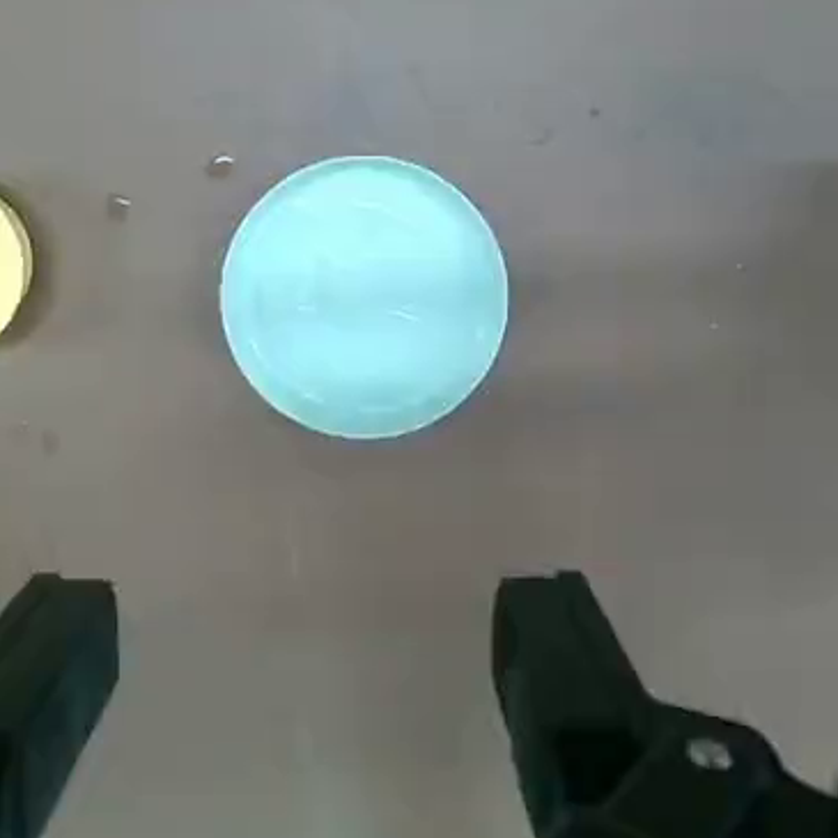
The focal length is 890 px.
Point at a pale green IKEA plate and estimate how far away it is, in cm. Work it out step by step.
Location: (363, 292)
Edges: (221, 297), (506, 297)
Size in pixels = 506 - 221 = 285 px
Physical size ≈ 18.2 cm
Distance = focal length · physical size / size in pixels = 890 · 18.2 / 285 = 56.8 cm
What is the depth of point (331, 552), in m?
0.620
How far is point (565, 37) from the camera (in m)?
0.552
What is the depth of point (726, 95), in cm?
55.5
